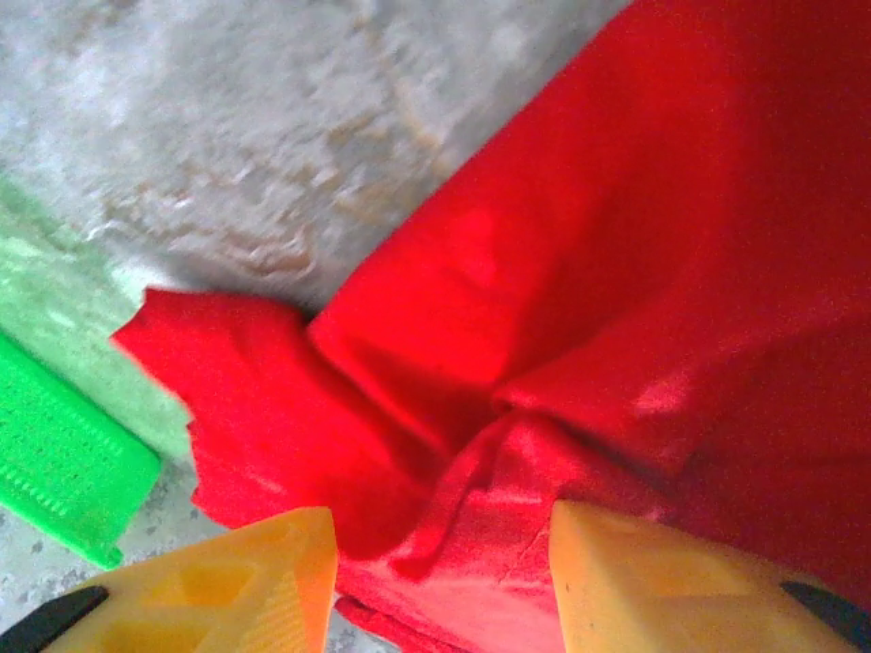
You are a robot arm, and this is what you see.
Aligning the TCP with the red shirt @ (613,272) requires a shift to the right.
